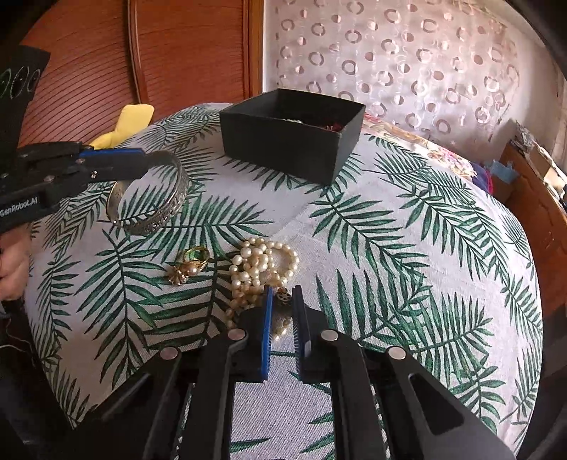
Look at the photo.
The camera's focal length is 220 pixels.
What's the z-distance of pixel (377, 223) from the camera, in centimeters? Around 17.3 cm.
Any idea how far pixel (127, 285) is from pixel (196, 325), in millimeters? Around 68 mm.
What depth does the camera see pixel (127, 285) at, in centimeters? Around 13.0 cm.
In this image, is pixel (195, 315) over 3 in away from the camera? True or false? True.
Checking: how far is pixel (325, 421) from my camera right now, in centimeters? Around 8.3 cm.
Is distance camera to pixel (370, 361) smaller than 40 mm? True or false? False.
